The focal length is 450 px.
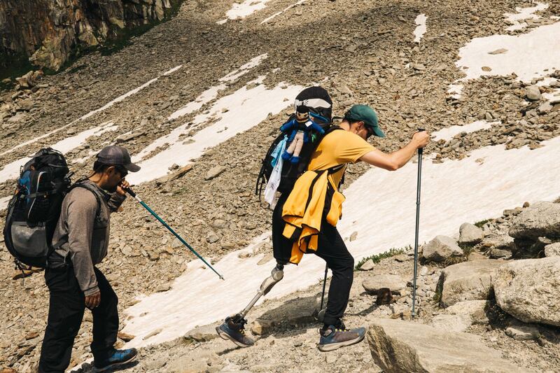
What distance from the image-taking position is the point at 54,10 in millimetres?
42156

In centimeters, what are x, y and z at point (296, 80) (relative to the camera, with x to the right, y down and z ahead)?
(91, -583, 2495)

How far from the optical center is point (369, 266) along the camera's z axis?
890 cm

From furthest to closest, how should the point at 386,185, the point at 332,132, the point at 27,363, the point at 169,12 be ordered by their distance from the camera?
the point at 169,12
the point at 386,185
the point at 27,363
the point at 332,132

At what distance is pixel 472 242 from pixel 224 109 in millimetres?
19088

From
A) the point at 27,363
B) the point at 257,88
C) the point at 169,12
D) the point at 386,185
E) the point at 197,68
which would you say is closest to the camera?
the point at 27,363

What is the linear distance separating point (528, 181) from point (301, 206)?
26.9ft

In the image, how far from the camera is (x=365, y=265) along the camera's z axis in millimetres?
8977

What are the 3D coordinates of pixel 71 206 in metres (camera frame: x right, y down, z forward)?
(-2.65, 0.25, 5.76)

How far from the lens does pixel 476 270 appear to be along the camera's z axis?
626 cm

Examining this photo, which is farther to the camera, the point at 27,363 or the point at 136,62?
the point at 136,62

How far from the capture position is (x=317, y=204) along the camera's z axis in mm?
5398

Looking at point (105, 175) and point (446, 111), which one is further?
point (446, 111)

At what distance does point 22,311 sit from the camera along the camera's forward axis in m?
12.7

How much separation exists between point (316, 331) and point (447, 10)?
2612 cm

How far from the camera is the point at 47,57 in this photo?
1646 inches

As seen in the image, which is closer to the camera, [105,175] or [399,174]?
[105,175]

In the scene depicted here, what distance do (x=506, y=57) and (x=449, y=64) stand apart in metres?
2.53

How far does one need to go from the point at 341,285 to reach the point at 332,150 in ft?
5.51

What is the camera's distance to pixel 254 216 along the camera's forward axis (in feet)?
50.6

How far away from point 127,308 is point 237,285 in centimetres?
314

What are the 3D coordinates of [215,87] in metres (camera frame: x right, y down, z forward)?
(-4.10, -6.31, 28.92)

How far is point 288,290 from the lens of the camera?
380 inches
